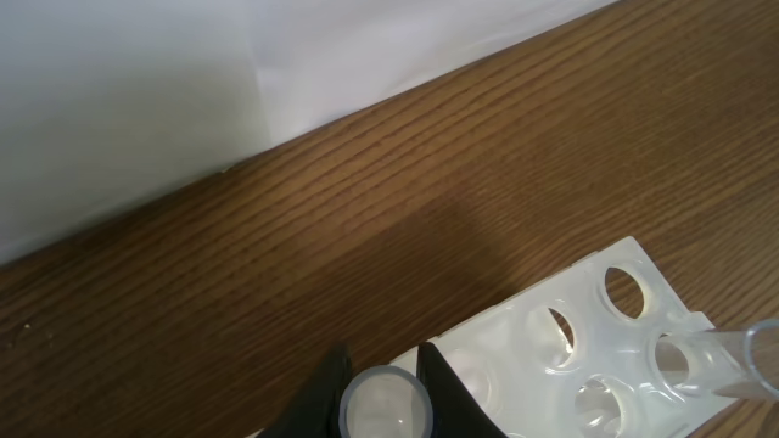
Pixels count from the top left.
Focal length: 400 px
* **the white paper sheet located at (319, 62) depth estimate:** 20.4 centimetres
